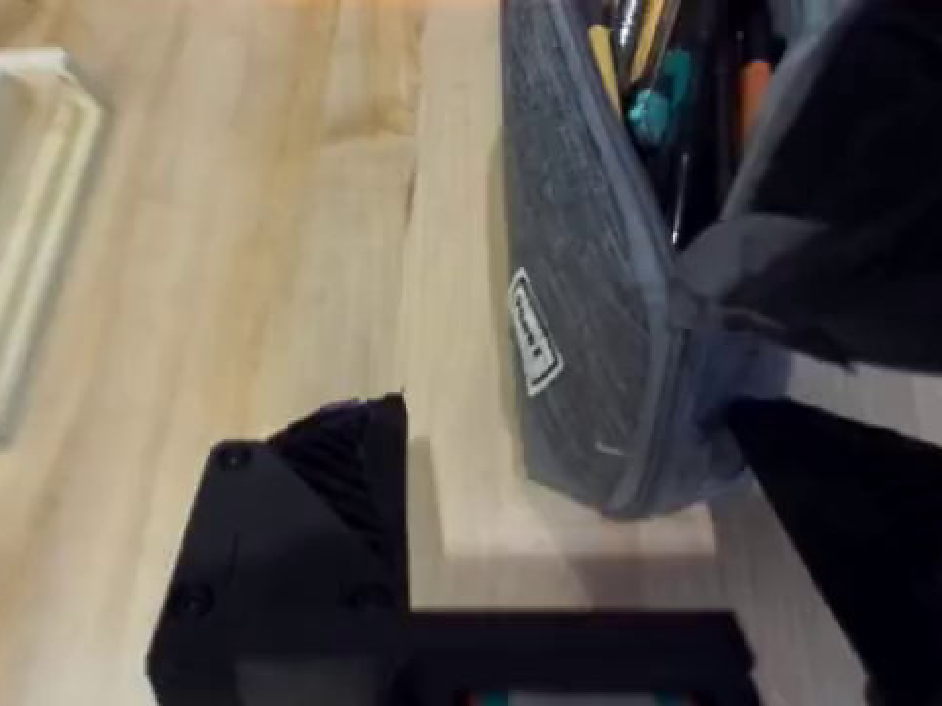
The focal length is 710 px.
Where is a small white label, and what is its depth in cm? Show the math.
Position in the image: (538, 352)
Edges: (520, 269), (547, 387)
Apparent size = √((547 - 520)² + (387 - 269)²) = 121 px
True size ≈ 3.9 cm
Distance = focal length · true size / apparent size = 710 · 3.9 / 121 = 22.9 cm
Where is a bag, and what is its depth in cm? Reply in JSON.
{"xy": [866, 261], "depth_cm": 11.3}
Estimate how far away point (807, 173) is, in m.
0.136
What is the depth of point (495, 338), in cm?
27.9
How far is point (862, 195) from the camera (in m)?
0.124
